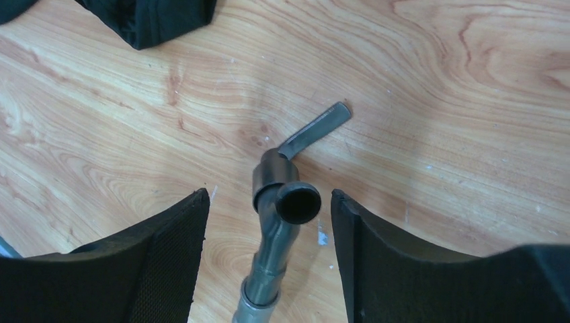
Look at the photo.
What direction, left or right, puts the gripper in line with the long silvery lever handle at (337,114)? Answer in JSON.
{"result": "right"}
how far is the faucet off the gripper centerline, left or right? Use centimetres. Answer in JSON. Use signs: + is right.
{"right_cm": 0.8}
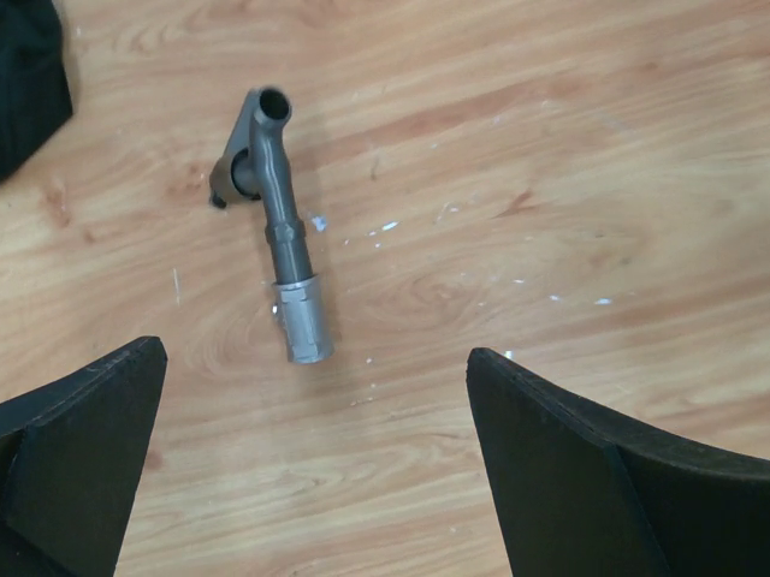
What direction, left or right, puts the gripper in line with the faucet? Answer in JSON.
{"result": "left"}
